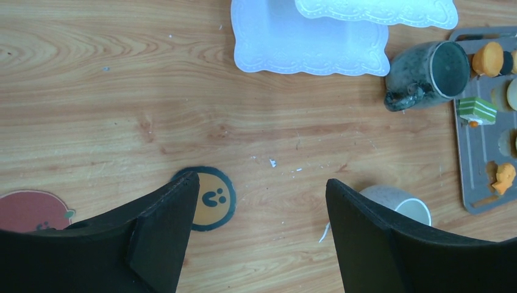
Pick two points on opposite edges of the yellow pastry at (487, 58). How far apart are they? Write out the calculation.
Physical size: about 6.0 cm
Opposite edges: (485, 74), (491, 41)
Apparent size = sqrt((491 - 485)^2 + (74 - 41)^2) = 34 px
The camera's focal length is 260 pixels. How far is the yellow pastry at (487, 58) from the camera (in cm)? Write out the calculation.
Depth = focal length * physical size / apparent size = 260 * 6.0 / 34 = 45.9 cm
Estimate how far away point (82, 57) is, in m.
0.289
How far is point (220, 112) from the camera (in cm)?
34.2
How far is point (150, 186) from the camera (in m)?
0.316
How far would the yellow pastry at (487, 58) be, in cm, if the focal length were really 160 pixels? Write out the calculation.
Depth = focal length * physical size / apparent size = 160 * 6.0 / 34 = 28.2 cm
